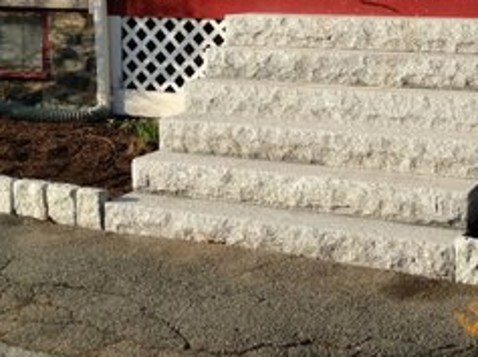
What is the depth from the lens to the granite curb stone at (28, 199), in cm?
568.0
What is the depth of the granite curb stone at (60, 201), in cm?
557.4
